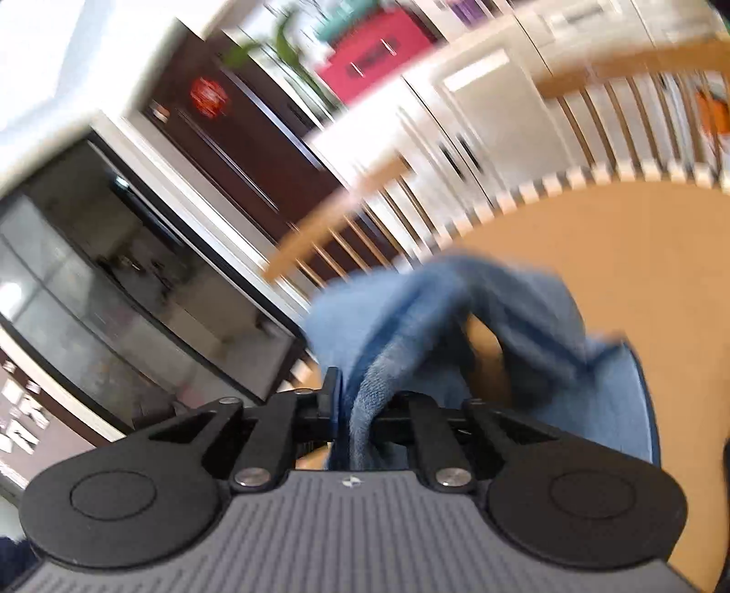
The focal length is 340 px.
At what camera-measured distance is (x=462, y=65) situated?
0.89m

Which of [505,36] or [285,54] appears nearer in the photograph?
[505,36]

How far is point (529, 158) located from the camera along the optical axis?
105.1 centimetres

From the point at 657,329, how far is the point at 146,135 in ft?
8.32

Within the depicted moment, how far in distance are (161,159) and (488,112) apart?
6.351ft

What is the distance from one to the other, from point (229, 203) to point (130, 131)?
36.10 inches

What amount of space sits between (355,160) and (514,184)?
623 mm

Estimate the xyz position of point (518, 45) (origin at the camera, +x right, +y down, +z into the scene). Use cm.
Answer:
(48.3, -85.1, 77.5)

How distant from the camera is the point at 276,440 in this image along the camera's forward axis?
7.0cm

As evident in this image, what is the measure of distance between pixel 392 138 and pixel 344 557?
1.31 m

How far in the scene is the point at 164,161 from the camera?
5.814 feet

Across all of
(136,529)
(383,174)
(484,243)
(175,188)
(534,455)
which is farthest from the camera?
(175,188)

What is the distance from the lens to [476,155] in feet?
3.65

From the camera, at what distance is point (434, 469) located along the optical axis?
0.201ft

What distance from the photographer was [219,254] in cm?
209.5

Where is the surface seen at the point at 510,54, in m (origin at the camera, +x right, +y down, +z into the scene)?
(0.463, -0.827, 0.810)

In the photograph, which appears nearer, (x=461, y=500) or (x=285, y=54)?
(x=461, y=500)

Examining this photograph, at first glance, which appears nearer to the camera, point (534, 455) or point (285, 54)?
point (534, 455)

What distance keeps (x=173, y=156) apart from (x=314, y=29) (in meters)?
1.29

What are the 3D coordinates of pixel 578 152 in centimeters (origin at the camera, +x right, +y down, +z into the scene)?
(75.4, -56.3, 96.0)

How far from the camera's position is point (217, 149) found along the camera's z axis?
1.83 meters

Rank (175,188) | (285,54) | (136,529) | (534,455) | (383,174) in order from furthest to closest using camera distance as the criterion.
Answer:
(175,188) → (285,54) → (383,174) → (534,455) → (136,529)

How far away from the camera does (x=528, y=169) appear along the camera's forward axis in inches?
42.52
